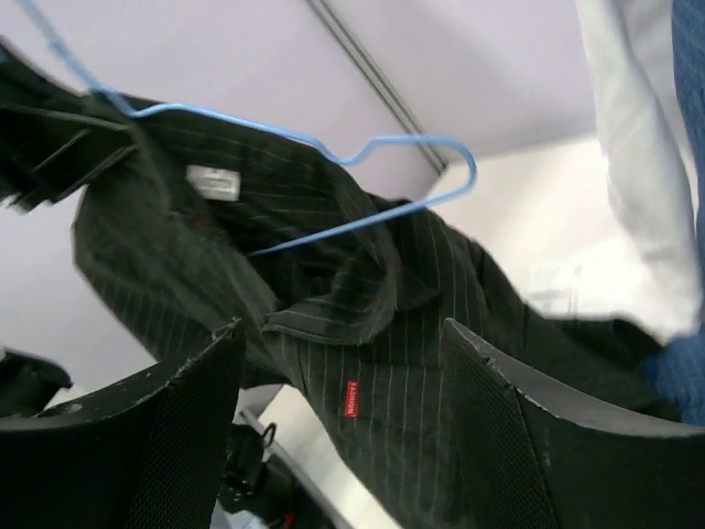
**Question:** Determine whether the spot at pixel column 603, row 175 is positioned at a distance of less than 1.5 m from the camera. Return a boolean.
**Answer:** True

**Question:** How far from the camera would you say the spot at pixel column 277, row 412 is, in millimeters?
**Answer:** 790 mm.

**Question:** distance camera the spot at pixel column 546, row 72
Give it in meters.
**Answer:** 0.724 m.

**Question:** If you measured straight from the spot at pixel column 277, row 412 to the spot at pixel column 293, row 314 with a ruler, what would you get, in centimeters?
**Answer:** 56.4 cm.

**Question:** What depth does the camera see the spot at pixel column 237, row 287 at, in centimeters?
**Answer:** 29.2 cm.

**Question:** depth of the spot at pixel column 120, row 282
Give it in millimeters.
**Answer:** 320 mm.

